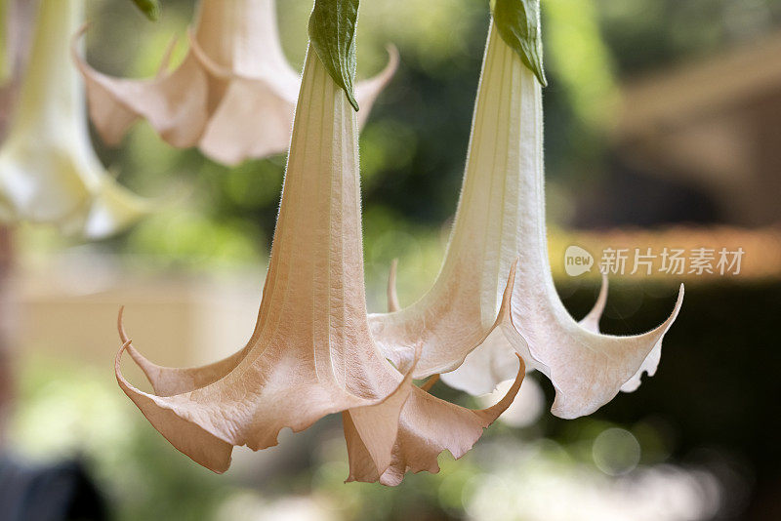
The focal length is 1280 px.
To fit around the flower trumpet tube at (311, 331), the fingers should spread 17.9 centimeters.
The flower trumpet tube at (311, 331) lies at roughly 57.5 centimeters from the camera.
